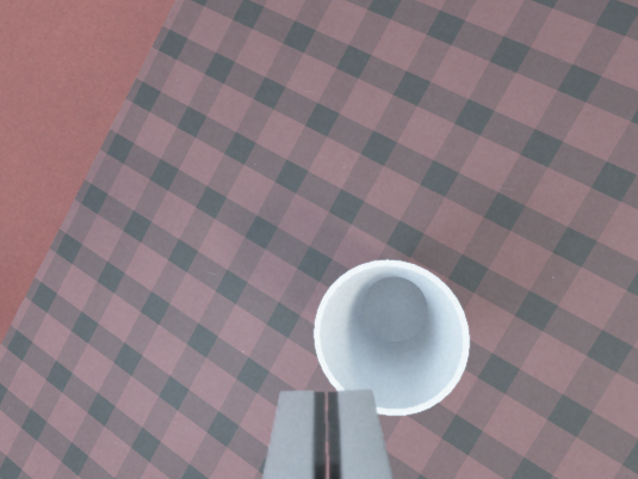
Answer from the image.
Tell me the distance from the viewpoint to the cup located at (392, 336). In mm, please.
304 millimetres
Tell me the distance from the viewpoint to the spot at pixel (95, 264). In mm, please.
368 millimetres
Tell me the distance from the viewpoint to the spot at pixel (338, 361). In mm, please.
227 millimetres
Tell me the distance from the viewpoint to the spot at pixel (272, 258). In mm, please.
331 millimetres
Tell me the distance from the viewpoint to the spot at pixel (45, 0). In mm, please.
1482 millimetres
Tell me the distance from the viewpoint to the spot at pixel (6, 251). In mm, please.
1485 millimetres
